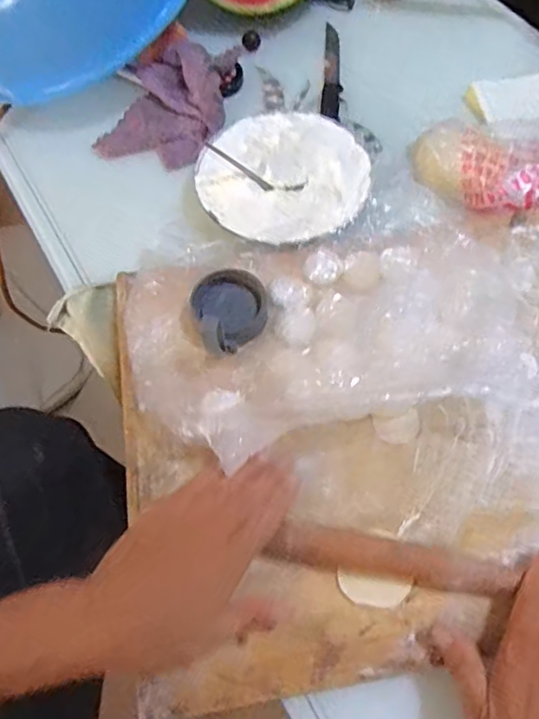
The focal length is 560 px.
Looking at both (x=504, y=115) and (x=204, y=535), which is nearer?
(x=204, y=535)

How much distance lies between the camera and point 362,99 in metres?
0.73

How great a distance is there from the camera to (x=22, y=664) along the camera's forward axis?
32.6cm

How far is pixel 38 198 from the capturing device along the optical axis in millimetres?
704

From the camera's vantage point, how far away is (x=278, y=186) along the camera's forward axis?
1.995 feet

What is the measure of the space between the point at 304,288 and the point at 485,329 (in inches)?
6.97

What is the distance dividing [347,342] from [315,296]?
0.254 ft

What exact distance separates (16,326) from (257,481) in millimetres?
864

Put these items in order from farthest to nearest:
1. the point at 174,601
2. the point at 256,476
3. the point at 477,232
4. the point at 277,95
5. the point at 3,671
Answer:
the point at 277,95, the point at 477,232, the point at 256,476, the point at 174,601, the point at 3,671

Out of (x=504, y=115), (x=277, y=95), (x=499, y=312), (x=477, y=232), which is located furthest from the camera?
(x=277, y=95)

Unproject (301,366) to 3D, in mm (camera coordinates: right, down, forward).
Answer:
(27, 6, 479)

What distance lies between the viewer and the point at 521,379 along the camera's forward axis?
493 millimetres

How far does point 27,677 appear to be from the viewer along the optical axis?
1.068 feet

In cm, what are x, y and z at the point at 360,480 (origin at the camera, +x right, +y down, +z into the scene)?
(7.6, 10.2, 46.5)

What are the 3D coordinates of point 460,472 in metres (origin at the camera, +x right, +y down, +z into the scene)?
(0.161, 0.095, 0.463)

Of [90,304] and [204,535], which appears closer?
[204,535]

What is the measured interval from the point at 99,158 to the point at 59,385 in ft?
1.75

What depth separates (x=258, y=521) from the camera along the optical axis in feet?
1.35

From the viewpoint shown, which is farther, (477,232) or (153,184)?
(153,184)

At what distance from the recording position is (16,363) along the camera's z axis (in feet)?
3.67

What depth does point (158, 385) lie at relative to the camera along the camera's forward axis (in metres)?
0.52

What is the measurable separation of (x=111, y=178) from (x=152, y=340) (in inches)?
11.26

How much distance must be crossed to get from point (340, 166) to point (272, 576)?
0.43m
